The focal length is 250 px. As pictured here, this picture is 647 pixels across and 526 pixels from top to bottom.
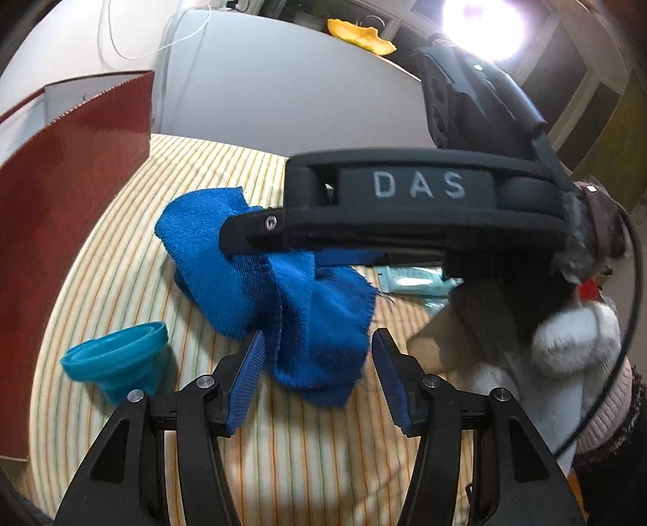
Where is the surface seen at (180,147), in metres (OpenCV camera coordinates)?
(-0.163, -0.142, 0.235)

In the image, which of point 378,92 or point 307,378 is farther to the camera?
point 378,92

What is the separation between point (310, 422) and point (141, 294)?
134mm

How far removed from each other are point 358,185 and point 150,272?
155mm

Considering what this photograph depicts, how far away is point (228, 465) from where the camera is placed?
0.096m

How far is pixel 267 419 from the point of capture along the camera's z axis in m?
0.121

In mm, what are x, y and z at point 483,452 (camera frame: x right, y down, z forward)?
(51, 57, 49)

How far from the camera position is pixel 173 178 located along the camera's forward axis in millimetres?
204

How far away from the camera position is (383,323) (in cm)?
19.4

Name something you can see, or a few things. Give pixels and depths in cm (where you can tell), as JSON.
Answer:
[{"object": "teal collapsible cup", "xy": [117, 364], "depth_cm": 6.9}, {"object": "dark red open box", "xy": [61, 211]}, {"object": "crumpled blue cloth", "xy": [291, 295], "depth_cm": 12.9}, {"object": "striped tablecloth", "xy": [324, 465], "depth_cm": 11.3}]

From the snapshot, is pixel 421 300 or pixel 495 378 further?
pixel 421 300

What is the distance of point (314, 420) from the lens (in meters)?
0.130

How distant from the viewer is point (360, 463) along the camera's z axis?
4.72 inches

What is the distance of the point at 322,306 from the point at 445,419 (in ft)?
0.351

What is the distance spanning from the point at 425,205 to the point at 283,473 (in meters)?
0.145

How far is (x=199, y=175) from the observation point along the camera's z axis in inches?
8.61

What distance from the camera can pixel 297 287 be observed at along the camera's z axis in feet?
0.442

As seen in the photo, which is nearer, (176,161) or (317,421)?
(317,421)
